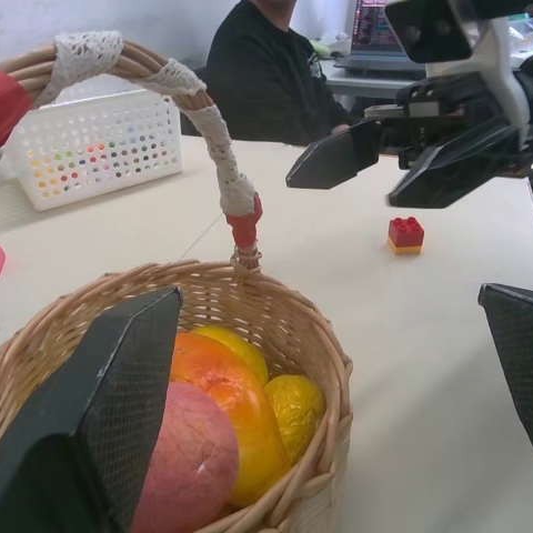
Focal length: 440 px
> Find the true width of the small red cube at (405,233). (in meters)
0.040
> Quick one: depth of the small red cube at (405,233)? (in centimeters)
48.6
